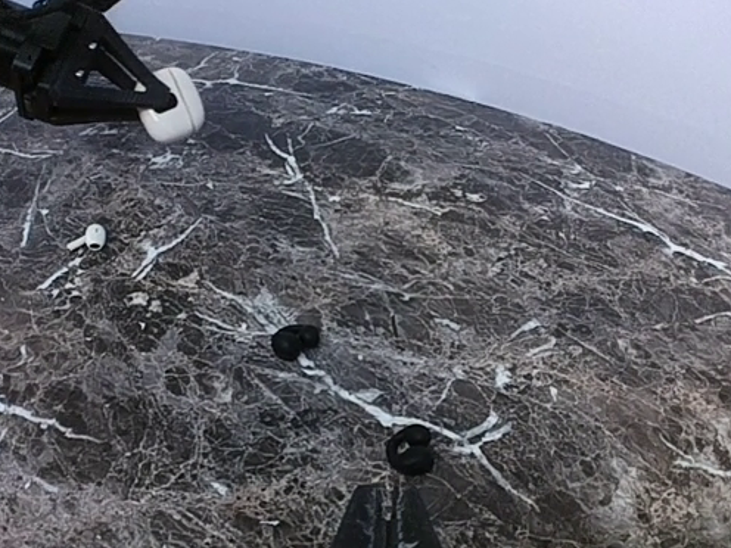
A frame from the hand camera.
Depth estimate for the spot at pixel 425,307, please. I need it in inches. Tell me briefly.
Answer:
Somewhere near 12.0 inches.
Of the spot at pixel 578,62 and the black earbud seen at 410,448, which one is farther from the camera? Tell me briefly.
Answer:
The spot at pixel 578,62 is the more distant one.
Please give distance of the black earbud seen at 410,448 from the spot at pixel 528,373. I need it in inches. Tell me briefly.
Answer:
3.4 inches
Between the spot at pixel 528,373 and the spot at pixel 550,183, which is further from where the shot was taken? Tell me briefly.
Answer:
I'd go with the spot at pixel 550,183.
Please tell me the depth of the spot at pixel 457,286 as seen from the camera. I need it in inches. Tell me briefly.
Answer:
That's 12.5 inches.
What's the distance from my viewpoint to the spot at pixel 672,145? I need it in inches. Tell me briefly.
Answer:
It's roughly 18.3 inches from the lens.
